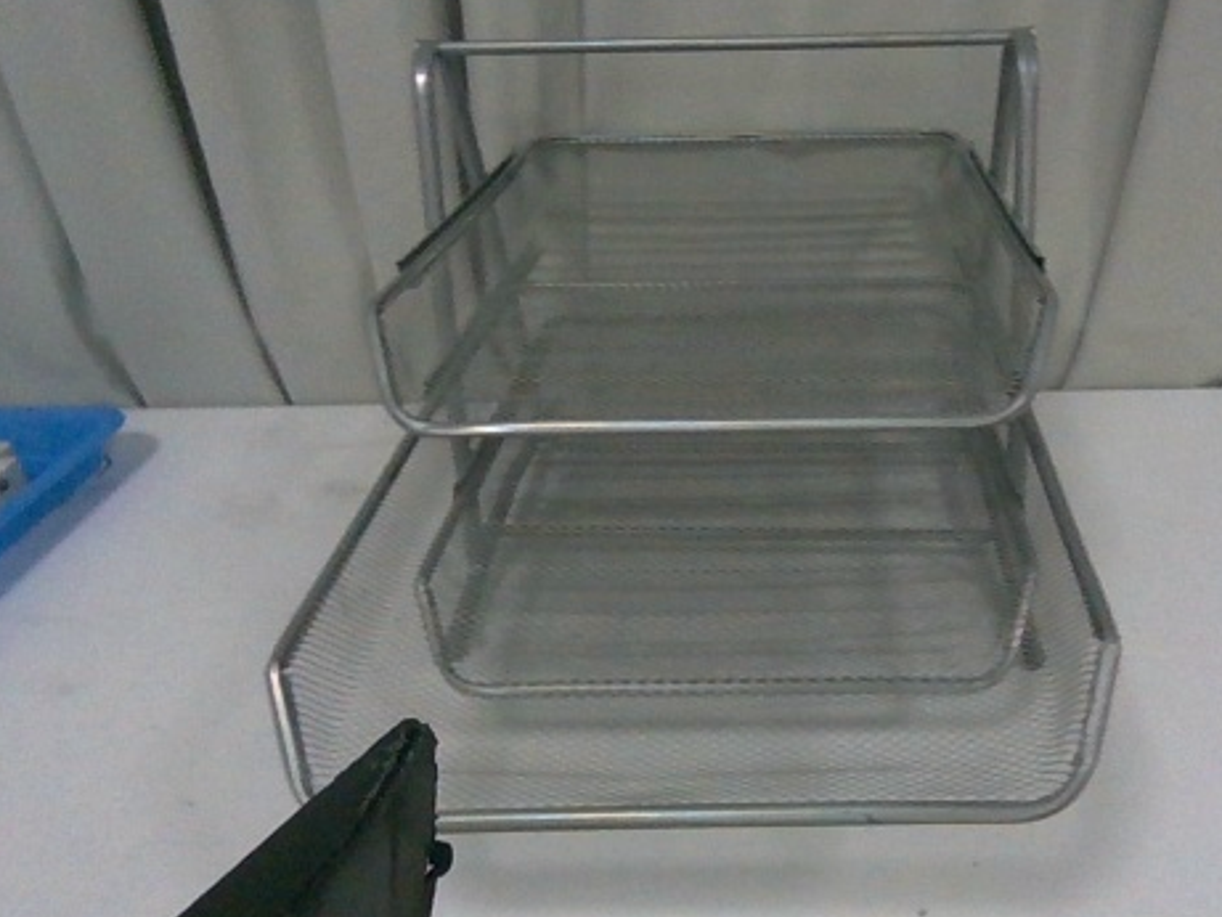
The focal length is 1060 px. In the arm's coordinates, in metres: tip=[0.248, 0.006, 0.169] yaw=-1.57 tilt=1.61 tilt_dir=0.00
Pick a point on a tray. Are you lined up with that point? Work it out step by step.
Tray: pixel (335, 711)
Going straight down, the gripper lands: below the picture
Gap right in the picture ≈ -0.141 m
Gap up in the picture ≈ 0.182 m
Picture right, in the arm's axes = (cos(yaw), sin(yaw)) = (cos(-1.57), sin(-1.57)) = (0.001, -1.000)
Picture up, in the arm's axes = (-sin(yaw), cos(yaw)) = (1.000, 0.001)
Move = gap right · picture right + gap up · picture up = -0.141 · (0.001, -1.000) + 0.182 · (1.000, 0.001) = (0.182, 0.141) m
Goal = tip + move = (0.248, 0.006) + (0.182, 0.141) = (0.430, 0.147) m
Distance to move = √(0.182² + 0.141²) = 0.230 m
Lined up (within 0.02 m)? 0.230 ≥ 0.02, so no
